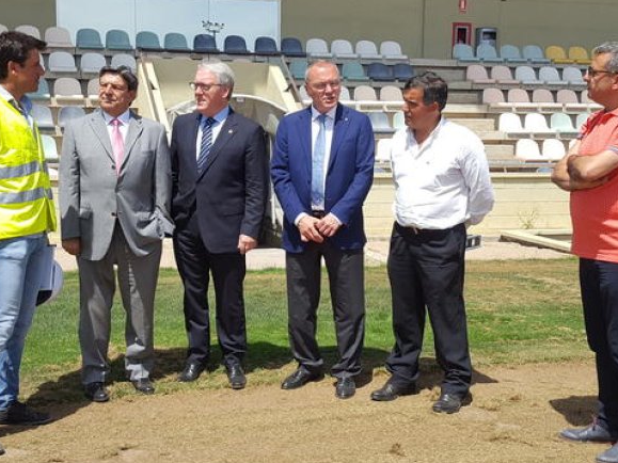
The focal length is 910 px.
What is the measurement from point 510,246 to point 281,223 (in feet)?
24.8

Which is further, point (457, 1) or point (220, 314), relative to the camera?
point (457, 1)

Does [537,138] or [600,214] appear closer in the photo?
[600,214]

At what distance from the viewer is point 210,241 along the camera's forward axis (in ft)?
17.8

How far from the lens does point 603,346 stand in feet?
15.2

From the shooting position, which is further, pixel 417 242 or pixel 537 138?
pixel 537 138

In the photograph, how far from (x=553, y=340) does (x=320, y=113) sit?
2.73 metres

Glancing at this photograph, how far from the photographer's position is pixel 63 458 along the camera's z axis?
4344mm

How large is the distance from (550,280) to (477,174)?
4.95 meters

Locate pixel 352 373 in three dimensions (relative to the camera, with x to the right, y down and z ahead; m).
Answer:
(0.26, 0.85, 5.52)

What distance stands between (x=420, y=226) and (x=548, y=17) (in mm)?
20133

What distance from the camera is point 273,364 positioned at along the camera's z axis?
6.06 metres

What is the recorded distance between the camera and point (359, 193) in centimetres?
537

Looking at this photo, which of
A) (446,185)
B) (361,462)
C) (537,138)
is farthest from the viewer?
(537,138)

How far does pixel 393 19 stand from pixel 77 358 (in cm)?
1798

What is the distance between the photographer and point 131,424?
191 inches

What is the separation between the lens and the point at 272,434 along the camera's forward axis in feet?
15.5

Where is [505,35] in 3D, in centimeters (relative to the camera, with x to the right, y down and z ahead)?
(506, -505, 2343)

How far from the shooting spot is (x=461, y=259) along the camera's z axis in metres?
5.29

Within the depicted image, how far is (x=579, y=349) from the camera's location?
665cm

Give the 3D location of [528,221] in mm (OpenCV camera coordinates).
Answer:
(3474, -166, 14522)

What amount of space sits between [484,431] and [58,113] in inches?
478

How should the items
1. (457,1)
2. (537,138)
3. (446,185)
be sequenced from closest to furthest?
(446,185)
(537,138)
(457,1)
